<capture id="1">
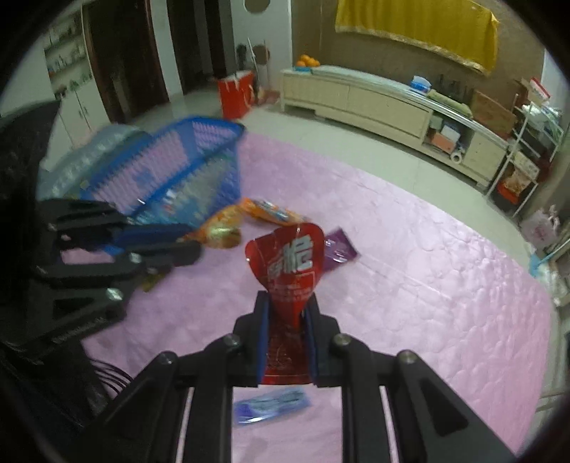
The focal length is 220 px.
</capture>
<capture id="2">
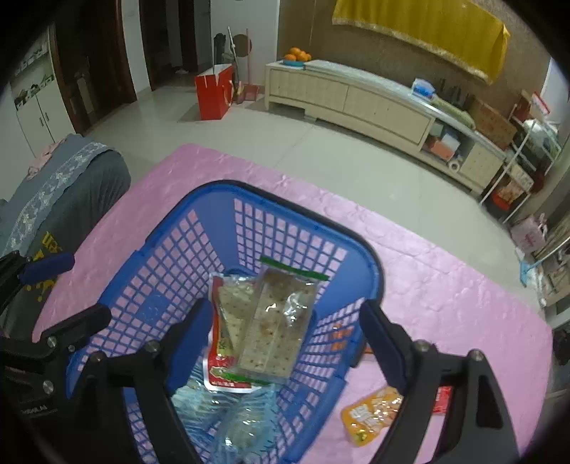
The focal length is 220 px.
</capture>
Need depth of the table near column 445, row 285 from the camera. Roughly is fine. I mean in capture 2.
~28 centimeters.
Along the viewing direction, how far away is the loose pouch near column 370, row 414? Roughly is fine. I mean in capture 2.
~18 centimeters.
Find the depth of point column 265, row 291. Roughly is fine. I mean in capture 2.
~20 centimeters.
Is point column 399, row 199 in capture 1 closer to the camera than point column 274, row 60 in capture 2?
Yes.
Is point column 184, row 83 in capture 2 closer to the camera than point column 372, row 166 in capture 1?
No.
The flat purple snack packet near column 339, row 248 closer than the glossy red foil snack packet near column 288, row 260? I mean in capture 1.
No.
